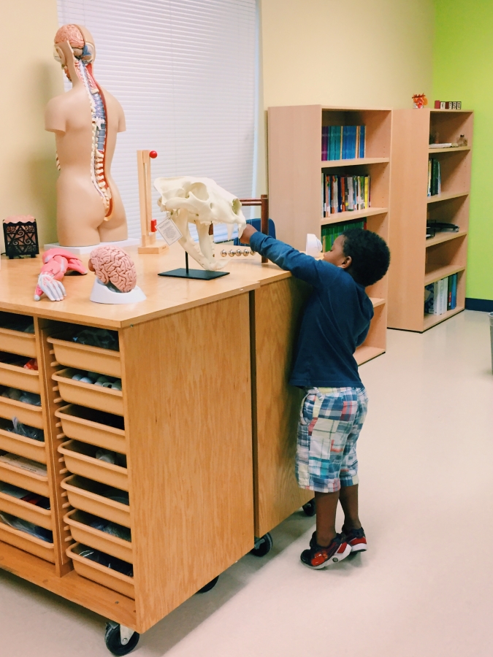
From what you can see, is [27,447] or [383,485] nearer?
[27,447]

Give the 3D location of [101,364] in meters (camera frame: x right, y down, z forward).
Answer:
(-0.35, 0.09, 1.61)

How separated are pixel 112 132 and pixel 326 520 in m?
1.63

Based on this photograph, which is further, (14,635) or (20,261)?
(20,261)

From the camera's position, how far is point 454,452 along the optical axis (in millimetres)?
2939

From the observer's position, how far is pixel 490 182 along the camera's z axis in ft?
17.7

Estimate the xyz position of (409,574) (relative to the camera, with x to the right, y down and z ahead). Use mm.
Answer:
(517, 780, 2086)

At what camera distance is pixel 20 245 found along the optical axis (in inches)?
93.5

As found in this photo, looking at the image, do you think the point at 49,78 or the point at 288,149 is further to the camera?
the point at 288,149

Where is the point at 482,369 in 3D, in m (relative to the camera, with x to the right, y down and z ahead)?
(1.45, 0.25, 4.05)

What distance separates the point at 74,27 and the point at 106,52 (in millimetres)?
567

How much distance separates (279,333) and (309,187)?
6.06 ft

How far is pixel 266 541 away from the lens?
2.21m

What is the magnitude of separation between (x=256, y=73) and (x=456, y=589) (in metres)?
2.98

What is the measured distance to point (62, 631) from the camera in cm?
185

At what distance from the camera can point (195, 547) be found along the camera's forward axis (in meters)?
1.82

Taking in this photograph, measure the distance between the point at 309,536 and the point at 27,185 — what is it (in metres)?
1.71

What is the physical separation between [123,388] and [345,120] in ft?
11.4

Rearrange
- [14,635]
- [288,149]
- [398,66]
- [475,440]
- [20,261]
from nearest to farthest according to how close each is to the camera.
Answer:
[14,635], [20,261], [475,440], [288,149], [398,66]

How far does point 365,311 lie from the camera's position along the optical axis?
2.05 metres

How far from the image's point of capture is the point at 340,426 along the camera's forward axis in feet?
6.73

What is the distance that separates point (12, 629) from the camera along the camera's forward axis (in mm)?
1862

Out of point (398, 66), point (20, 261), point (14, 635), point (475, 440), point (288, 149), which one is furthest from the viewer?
point (398, 66)
